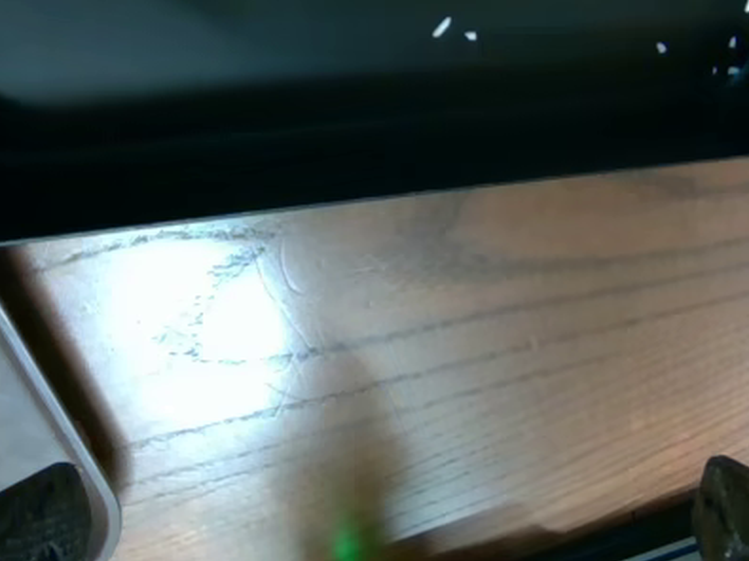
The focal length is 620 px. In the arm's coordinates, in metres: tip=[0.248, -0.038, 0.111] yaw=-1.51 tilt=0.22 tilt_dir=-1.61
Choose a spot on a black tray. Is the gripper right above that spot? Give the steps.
Black tray: pixel (46, 91)
Going straight down, the gripper lands at: (297, 232)
Offset right in the picture ~ -0.067 m
Offset up in the picture ~ 0.048 m
Picture right, in the arm's axes = (cos(yaw), sin(yaw)) = (cos(-1.51), sin(-1.51)) = (0.061, -0.998)
Picture up, in the arm's axes = (-sin(yaw), cos(yaw)) = (0.998, 0.061)
Move = offset right * picture right + offset up * picture up = -0.067 * (0.061, -0.998) + 0.048 * (0.998, 0.061) = (0.044, 0.070) m
Target = tip + move = (0.248, -0.038) + (0.044, 0.070) = (0.292, 0.032) m
Distance to move = sqrt(0.044**2 + 0.070**2) = 0.083 m
Lined up (within 0.02 m)? 0.083 >= 0.02, so no
